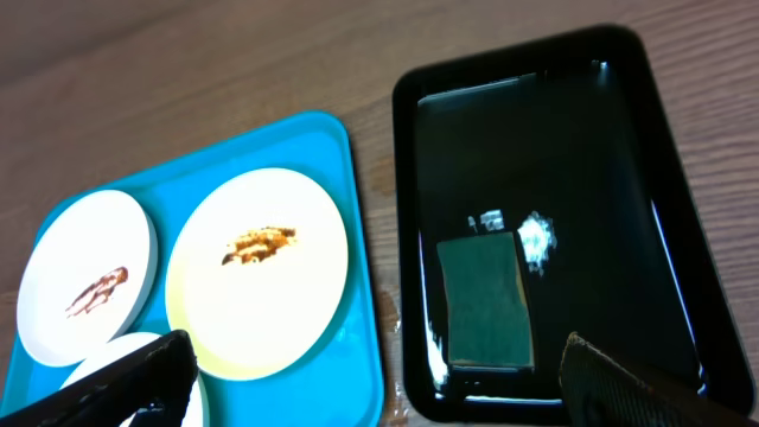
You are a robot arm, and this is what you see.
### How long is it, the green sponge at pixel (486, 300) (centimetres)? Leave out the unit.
9.5

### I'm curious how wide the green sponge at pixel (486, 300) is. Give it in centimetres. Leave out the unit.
5.6

